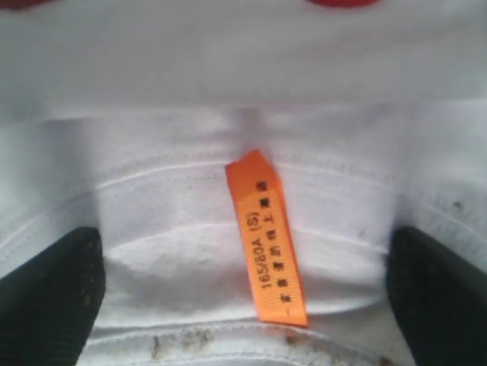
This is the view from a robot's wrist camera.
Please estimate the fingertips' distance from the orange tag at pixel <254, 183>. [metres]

0.024 m

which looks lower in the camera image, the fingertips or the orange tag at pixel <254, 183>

the fingertips

